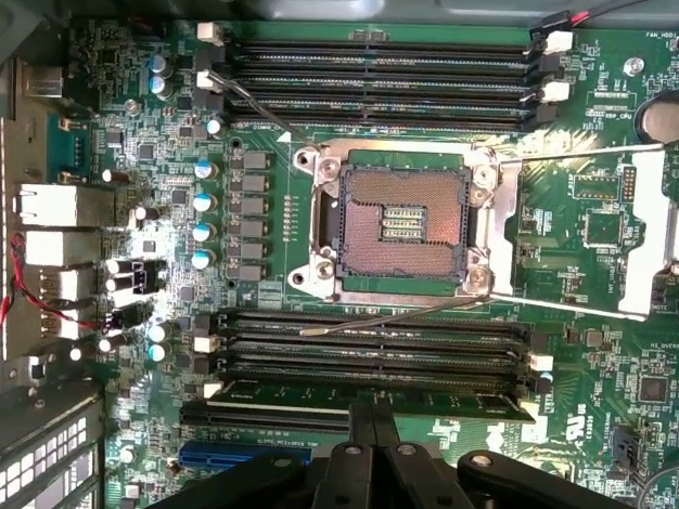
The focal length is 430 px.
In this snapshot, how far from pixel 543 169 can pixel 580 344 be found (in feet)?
0.274

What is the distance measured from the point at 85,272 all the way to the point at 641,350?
0.860 ft

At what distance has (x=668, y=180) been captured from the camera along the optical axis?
191mm

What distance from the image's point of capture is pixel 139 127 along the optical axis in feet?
0.665

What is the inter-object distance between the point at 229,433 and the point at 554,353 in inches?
6.35

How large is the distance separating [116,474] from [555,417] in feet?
0.717

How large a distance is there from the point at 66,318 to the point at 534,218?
0.716 feet

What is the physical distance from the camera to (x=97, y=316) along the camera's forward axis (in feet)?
0.681

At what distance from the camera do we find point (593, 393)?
19.9 centimetres

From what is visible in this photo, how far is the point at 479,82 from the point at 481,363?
128 mm

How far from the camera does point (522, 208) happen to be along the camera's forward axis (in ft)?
0.645

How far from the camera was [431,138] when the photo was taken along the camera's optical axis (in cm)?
19.6

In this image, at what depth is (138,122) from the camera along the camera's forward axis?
0.665 ft

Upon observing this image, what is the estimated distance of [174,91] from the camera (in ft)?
0.659

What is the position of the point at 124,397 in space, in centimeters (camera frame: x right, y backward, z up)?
(-10.7, -21.0, -7.2)

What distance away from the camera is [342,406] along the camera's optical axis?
0.582ft

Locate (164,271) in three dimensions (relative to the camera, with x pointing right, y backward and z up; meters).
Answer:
(-0.085, -0.206, -0.008)

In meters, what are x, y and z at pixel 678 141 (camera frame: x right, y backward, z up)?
(0.151, -0.190, 0.051)
